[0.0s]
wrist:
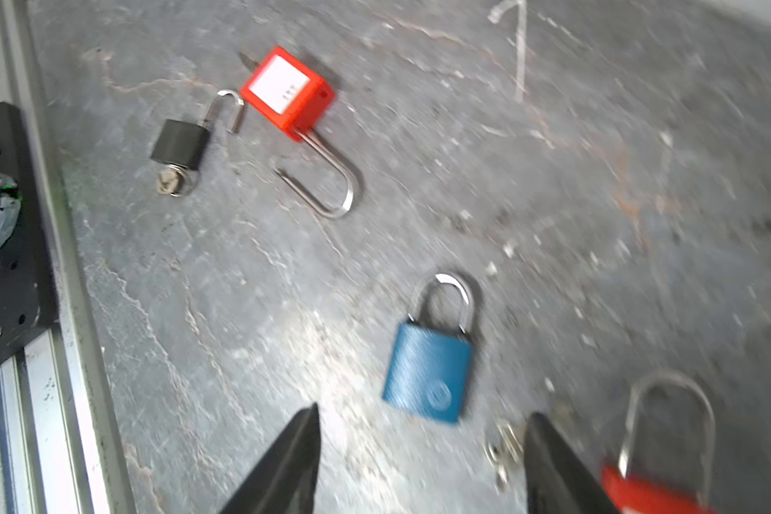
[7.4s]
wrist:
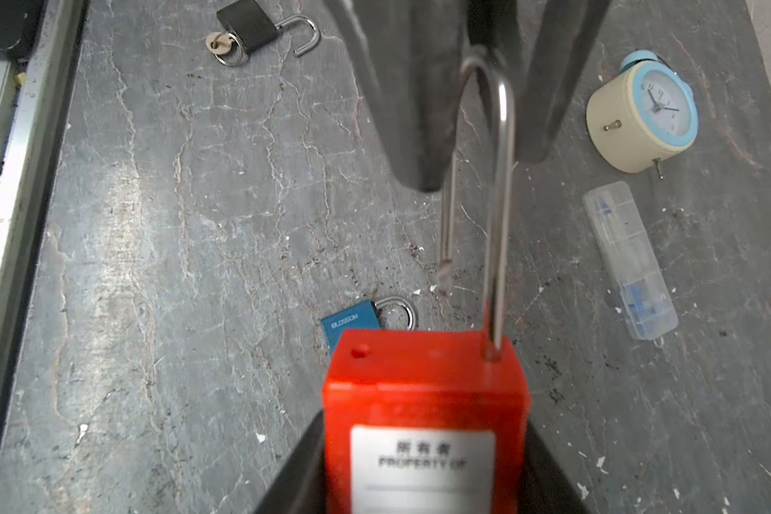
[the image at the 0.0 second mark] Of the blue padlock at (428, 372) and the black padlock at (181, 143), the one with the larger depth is the black padlock.
